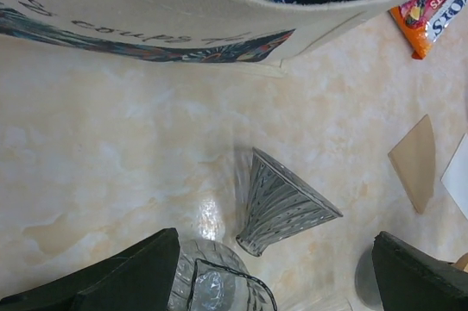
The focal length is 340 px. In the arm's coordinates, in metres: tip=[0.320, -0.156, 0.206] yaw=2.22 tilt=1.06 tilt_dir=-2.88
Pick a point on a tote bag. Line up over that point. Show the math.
Tote bag: pixel (191, 26)
Where the gripper would land: (160, 229)
Gap right in the image ~ -0.041 m (measured parallel to the ground, though from here the point appears right of the landing spot)
Gap up in the image ~ 0.083 m
Image right, in the arm's axes = (cos(yaw), sin(yaw)) = (cos(2.22), sin(2.22)) = (-0.605, 0.797)
Image up, in the arm's axes = (-sin(yaw), cos(yaw)) = (-0.797, -0.605)
Move = gap right * image right + gap up * image up = -0.041 * (-0.605, 0.797) + 0.083 * (-0.797, -0.605) = (-0.041, -0.083) m
Target = tip + move = (0.320, -0.156) + (-0.041, -0.083) = (0.279, -0.239) m
Distance to move = sqrt((-0.041)**2 + (-0.083)**2) = 0.093 m
Lined up before moving (within 0.02 m)? 0.093 >= 0.02, so no
